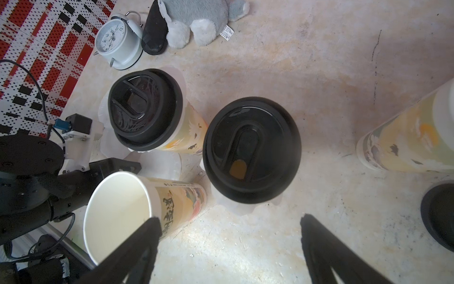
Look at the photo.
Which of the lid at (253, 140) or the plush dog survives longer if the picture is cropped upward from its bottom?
the plush dog
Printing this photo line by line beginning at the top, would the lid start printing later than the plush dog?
yes
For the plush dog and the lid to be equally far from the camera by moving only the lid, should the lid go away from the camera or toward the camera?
away from the camera
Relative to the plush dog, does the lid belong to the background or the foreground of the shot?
the foreground
